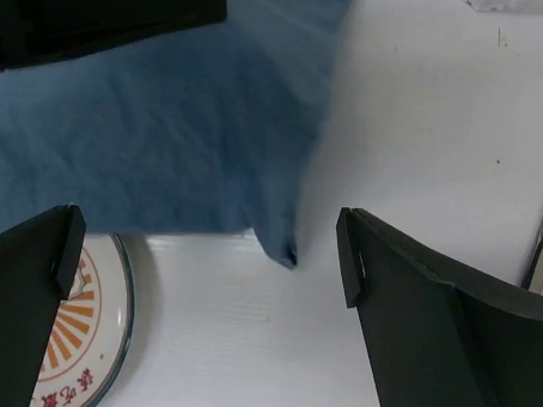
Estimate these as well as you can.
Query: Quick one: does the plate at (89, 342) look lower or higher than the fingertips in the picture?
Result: lower
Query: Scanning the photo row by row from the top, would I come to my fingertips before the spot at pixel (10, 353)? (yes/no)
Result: yes
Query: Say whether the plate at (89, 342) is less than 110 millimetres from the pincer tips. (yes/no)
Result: no
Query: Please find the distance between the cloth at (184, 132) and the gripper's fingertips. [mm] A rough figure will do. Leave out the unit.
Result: 229
